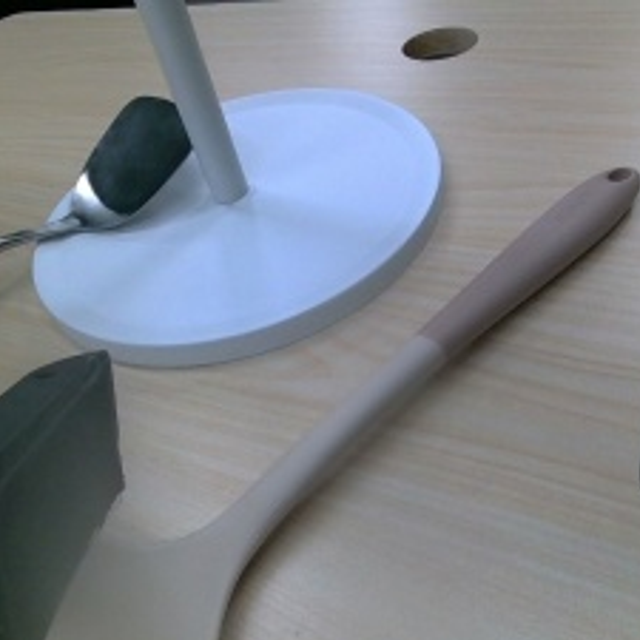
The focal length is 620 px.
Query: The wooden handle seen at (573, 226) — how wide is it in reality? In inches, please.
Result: 0.8 in
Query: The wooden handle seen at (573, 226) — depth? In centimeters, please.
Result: 23.9 cm
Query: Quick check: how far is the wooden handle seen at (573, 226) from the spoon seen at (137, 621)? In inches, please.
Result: 8.1 in
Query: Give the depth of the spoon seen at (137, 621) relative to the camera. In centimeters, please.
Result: 17.8 cm
